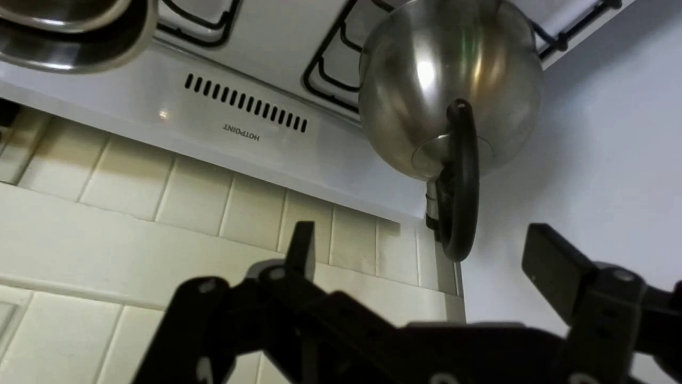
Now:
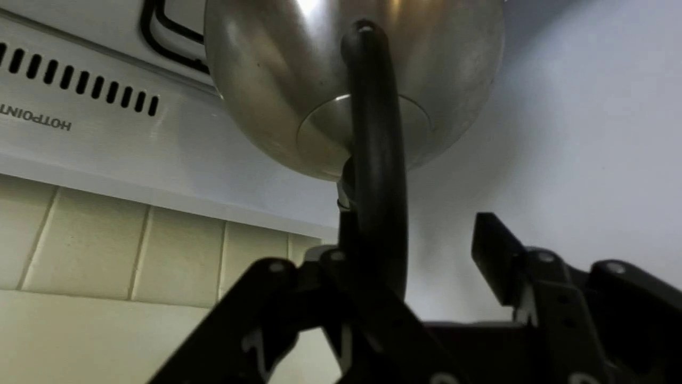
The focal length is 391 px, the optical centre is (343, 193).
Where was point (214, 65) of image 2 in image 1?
[363, 108]
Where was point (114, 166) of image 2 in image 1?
[280, 164]
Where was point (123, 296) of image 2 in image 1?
[273, 249]
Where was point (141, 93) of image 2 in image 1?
[297, 117]
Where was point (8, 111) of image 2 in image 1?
[228, 128]
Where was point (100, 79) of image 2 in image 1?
[275, 108]
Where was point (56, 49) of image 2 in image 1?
[252, 90]
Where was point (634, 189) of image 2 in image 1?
[639, 201]
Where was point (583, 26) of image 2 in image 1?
[614, 79]
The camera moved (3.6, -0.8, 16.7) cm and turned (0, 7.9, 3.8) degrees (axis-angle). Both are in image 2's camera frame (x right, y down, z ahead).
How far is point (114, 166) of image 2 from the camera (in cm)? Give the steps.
Match in image 1: (280, 164)
Lens distortion: small
Corrected for the turn = (280, 164) rotated by (0, -7.9, -3.8) degrees = (221, 169)
Disparity in x = 221 − 114 = 107 px
Pixels from centre = 221 − 343 = -122 px
Depth = (focal length × move right − pixels from centre × move ahead) ÷ disparity = (391 × 3.6 − (-122) × 16.7) ÷ 107 = (1407.6 − (-2037.4)) ÷ 107 = 3445 ÷ 107 = 32.2 cm
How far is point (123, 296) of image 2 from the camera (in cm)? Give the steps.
Match in image 1: (273, 249)
Lens distortion: small
Corrected for the turn = (273, 249) rotated by (0, -7.9, -3.8) degrees = (220, 257)
Disparity in x = 220 − 123 = 97 px
Pixels from centre = 220 − 343 = -123 px
Depth = (focal length × move right − pixels from centre × move ahead) ÷ disparity = (391 × 3.6 − (-123) × 16.7) ÷ 97 = (1407.6 − (-2054.1)) ÷ 97 = 3461.7 ÷ 97 = 35.7 cm
